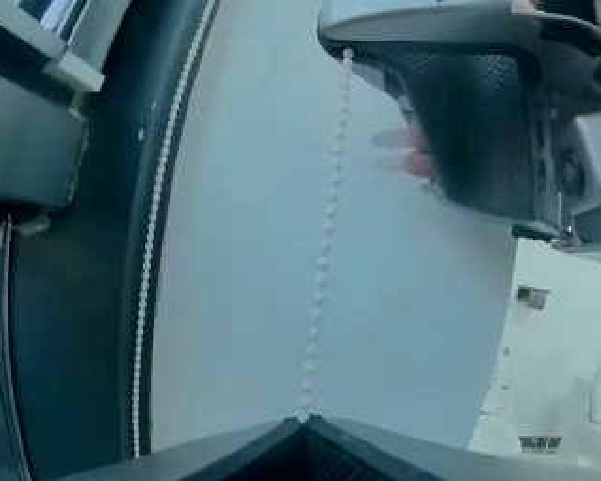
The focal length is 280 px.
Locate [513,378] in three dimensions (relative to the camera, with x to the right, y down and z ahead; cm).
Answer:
(131.8, 79.9, 137.5)

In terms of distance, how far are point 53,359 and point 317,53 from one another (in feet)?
0.935

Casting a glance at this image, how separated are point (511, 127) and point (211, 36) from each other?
21.0cm

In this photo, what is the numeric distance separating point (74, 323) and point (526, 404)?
2.210m

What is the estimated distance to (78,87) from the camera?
0.140 meters

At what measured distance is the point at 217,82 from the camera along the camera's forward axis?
0.624 feet

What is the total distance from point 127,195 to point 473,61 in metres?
0.184

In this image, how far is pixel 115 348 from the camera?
0.490 feet

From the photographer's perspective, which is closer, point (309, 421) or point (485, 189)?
point (309, 421)

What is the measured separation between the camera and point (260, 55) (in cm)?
18.9

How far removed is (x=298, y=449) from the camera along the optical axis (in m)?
0.085

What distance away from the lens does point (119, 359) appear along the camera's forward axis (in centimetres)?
14.9

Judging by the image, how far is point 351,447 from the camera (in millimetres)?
71

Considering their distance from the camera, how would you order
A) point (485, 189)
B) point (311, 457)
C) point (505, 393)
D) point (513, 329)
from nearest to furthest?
point (311, 457), point (485, 189), point (505, 393), point (513, 329)

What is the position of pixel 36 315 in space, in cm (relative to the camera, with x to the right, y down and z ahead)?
(-19.1, 4.8, 15.6)

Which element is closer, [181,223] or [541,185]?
[541,185]

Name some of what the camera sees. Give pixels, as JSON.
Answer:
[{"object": "chain", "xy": [326, 240]}]

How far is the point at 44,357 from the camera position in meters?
0.154
